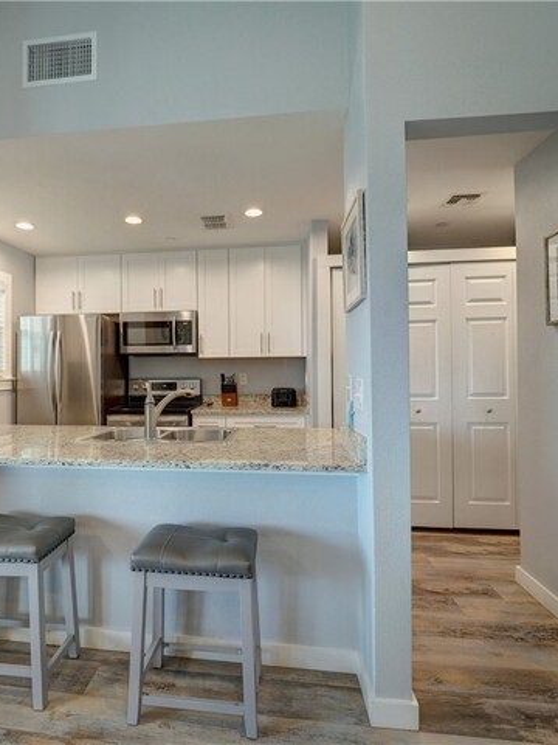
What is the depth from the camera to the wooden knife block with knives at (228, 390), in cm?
412.1
